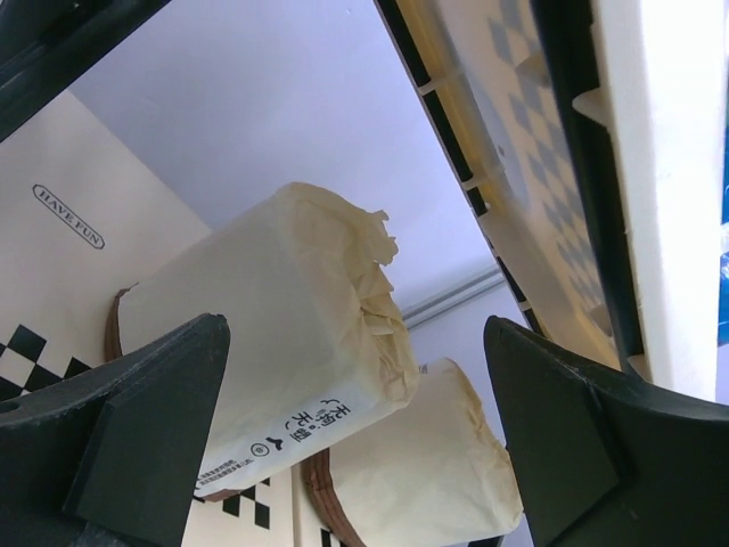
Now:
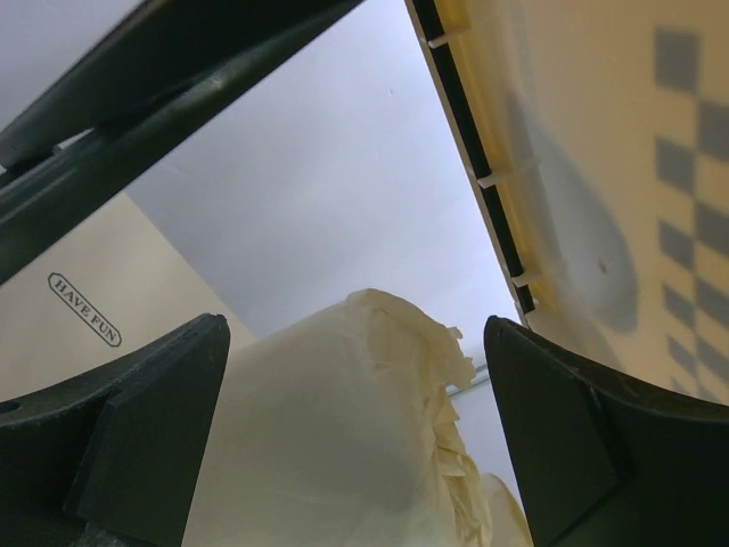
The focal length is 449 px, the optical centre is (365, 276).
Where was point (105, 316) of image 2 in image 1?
[87, 223]
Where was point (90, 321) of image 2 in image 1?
[74, 226]
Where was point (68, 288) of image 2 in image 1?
[52, 198]
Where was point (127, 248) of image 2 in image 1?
[102, 169]
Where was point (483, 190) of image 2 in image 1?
[424, 97]
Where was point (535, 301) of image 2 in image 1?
[487, 205]
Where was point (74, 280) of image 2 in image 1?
[56, 192]
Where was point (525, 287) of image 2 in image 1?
[475, 191]
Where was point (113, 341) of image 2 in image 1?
[97, 244]
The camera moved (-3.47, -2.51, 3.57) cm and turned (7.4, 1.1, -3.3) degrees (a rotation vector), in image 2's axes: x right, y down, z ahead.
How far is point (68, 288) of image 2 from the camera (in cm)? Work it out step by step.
Same point in image 1: (52, 198)
Lens distortion: small
Corrected for the turn = (52, 198) rotated by (-7.4, -1.1, 3.3) degrees = (48, 238)
Parallax in y = 238 - 288 = -50 px
Pixels from centre = 238 - 276 = -38 px
Depth = (focal length * move down - pixels from centre * move ahead) / parallax = (449 * (-2.51) - (-38) * 3.57) / (-50) = (-1126.99 - (-135.66)) / (-50) = -991.33 / (-50) = 19.8 cm
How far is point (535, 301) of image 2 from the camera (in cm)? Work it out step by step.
Same point in image 1: (487, 205)
Lens distortion: small
Corrected for the turn = (487, 205) rotated by (-7.4, -1.1, 3.3) degrees = (479, 270)
Parallax in x = 479 - 535 = -56 px
Pixels from centre = 479 - 365 = 114 px
Depth = (focal length * move right - pixels from centre * move ahead) / parallax = (449 * (-3.47) - 114 * 3.57) / (-56) = (-1558.03 - 406.98) / (-56) = -1965.01 / (-56) = 35.1 cm
